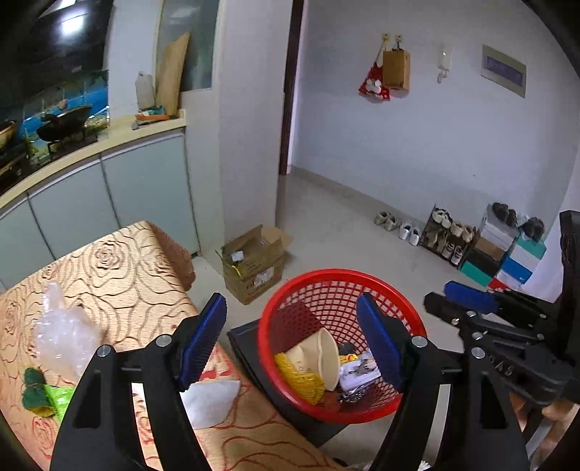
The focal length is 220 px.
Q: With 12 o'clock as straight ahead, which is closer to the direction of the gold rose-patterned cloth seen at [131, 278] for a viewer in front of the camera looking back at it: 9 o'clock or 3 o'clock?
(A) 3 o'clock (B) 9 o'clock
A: (A)
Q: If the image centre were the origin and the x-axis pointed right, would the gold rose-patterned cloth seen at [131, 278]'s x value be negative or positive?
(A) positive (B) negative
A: (B)
